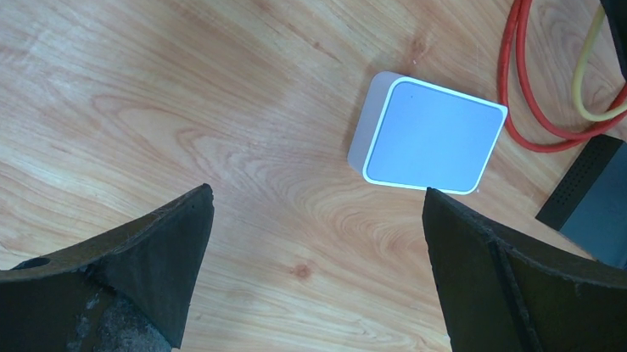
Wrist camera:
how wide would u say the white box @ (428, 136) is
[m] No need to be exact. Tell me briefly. The white box @ (428, 136) has a width of 0.07 meters.
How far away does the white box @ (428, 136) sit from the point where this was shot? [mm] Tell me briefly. The distance between the lens and the white box @ (428, 136) is 238 millimeters.
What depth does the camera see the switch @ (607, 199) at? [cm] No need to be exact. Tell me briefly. Along the camera's viewing axis, the switch @ (607, 199) is 34 centimeters out.
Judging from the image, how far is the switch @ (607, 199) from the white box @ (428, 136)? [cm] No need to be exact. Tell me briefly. A straight line from the switch @ (607, 199) to the white box @ (428, 136) would be 24 centimeters long.
